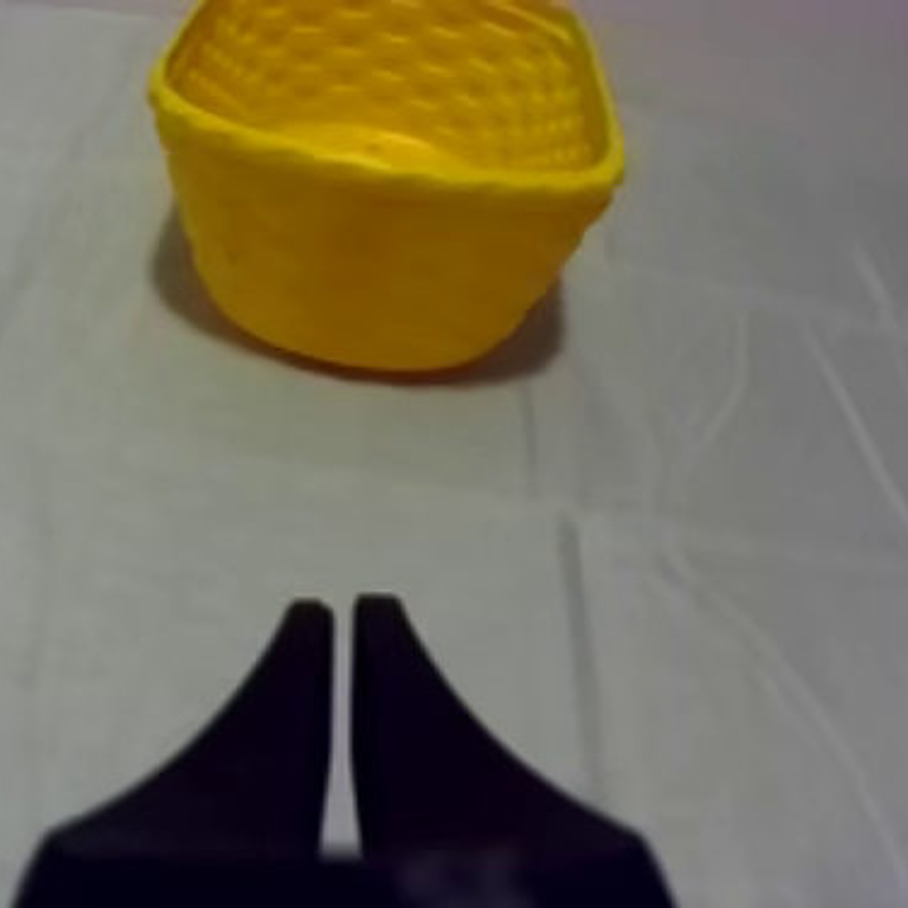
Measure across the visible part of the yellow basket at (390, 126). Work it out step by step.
Actual size: about 15.6 cm
Opposite edges: (175, 184), (614, 184)
Size in pixels = 614 - 175 = 439 px
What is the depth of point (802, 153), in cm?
63.6
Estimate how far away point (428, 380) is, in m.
0.39
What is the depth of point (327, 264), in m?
0.33
